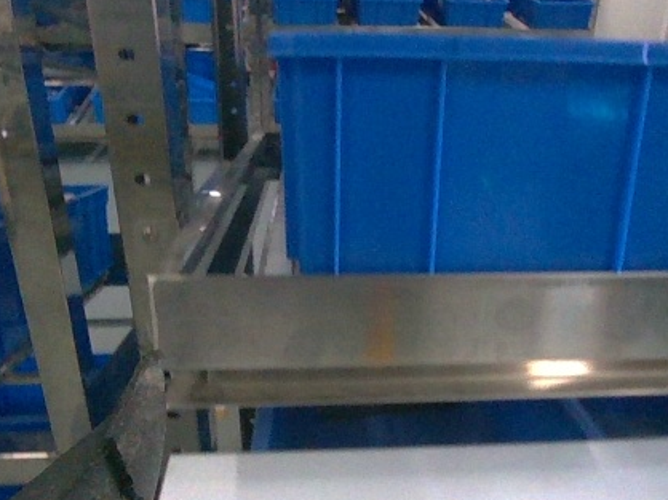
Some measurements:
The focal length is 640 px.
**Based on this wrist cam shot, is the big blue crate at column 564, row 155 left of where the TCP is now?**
no

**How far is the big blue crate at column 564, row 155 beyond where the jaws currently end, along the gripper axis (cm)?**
The big blue crate at column 564, row 155: 33.4 centimetres.

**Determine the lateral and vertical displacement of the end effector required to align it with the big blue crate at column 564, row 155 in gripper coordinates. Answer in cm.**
The gripper should go 12.7 centimetres to the right and 7.4 centimetres down.

